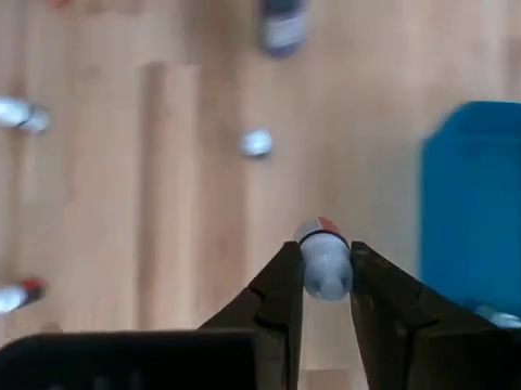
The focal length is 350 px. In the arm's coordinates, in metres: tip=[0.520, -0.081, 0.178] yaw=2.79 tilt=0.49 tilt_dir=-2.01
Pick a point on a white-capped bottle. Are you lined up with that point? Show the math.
White-capped bottle: at (328, 274)
Where the gripper would land: (326, 255)
Offset right in the image ≈ -0.001 m
Offset up in the image ≈ -0.005 m
Image right, in the arm's axes = (cos(yaw), sin(yaw)) = (cos(2.79), sin(2.79)) = (-0.939, 0.344)
Image up, in the arm's axes = (-sin(yaw), cos(yaw)) = (-0.344, -0.939)
Move = offset right * image right + offset up * image up = -0.001 * (-0.939, 0.344) + (-0.005) * (-0.344, -0.939) = (0.003, 0.004) m
Target = tip + move = (0.520, -0.081) + (0.003, 0.004) = (0.523, -0.077) m
Distance to move = sqrt(0.003^2 + 0.004^2) = 0.005 m
Lined up (within 0.02 m)? 0.005 < 0.02, so yes
